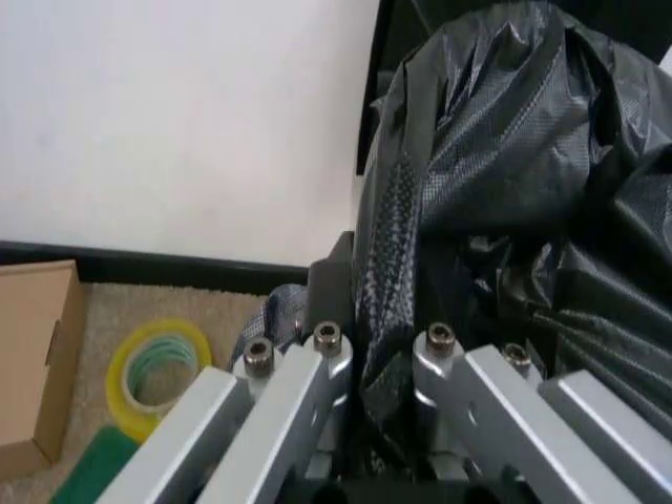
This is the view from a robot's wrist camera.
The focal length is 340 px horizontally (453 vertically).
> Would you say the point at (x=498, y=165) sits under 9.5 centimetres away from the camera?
No
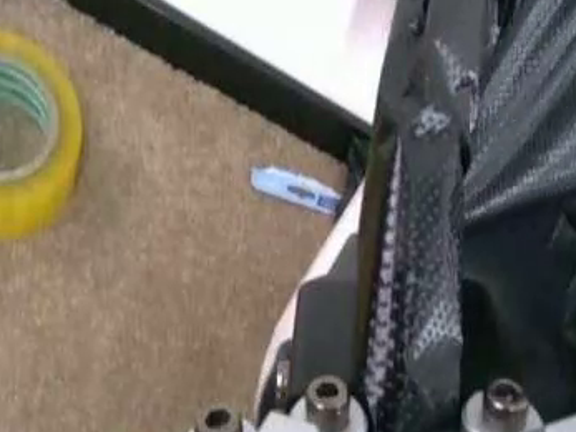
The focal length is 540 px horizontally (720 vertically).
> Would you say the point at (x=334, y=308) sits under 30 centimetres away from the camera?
Yes
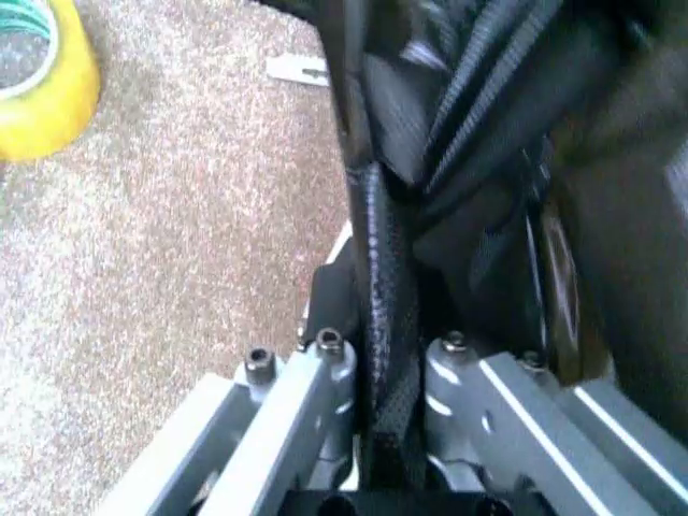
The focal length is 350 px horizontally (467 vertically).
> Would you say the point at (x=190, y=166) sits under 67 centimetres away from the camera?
Yes
